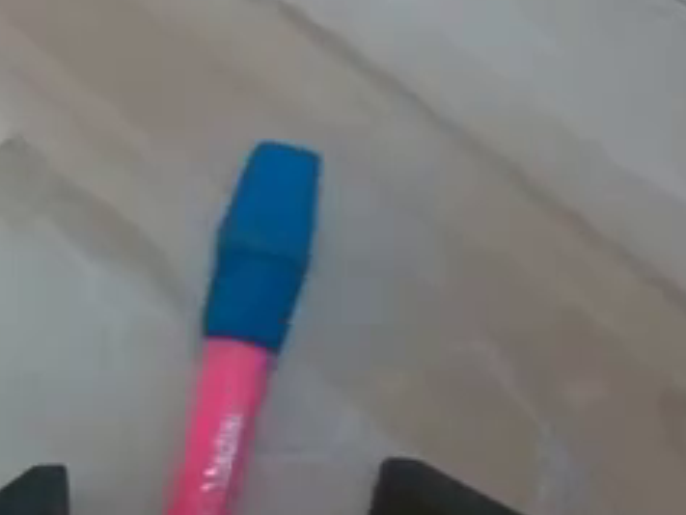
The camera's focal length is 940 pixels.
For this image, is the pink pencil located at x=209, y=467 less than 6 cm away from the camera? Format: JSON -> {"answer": false}
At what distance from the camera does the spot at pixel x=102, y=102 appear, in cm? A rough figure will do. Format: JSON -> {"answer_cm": 11}
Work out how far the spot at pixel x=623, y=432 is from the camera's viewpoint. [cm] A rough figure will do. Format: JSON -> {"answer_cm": 11}
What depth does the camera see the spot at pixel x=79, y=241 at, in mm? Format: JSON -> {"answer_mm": 106}
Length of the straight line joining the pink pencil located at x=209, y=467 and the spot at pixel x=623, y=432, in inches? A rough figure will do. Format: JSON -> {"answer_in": 2}
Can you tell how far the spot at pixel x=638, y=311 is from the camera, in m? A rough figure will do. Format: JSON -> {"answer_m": 0.11}
